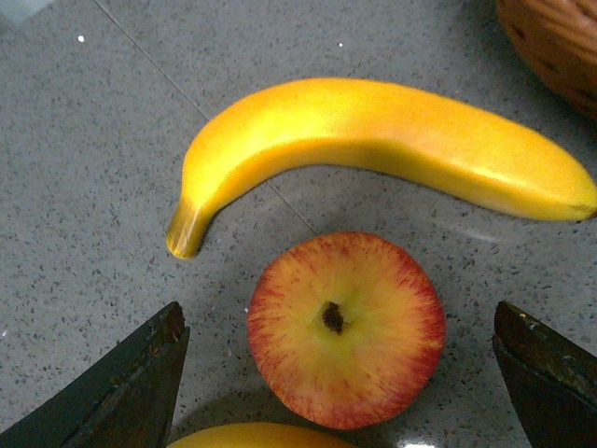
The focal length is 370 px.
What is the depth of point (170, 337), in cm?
9.0
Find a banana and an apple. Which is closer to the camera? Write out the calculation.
Banana: at (423, 137), depth ~ 15.5 cm
Apple: at (347, 321), depth ~ 11.1 cm
Compare the depths: 11.1 < 15.5
Answer: apple
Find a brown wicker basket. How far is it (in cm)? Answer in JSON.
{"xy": [552, 33], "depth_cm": 13.8}
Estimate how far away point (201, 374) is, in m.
0.170
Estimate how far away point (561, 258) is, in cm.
16.5
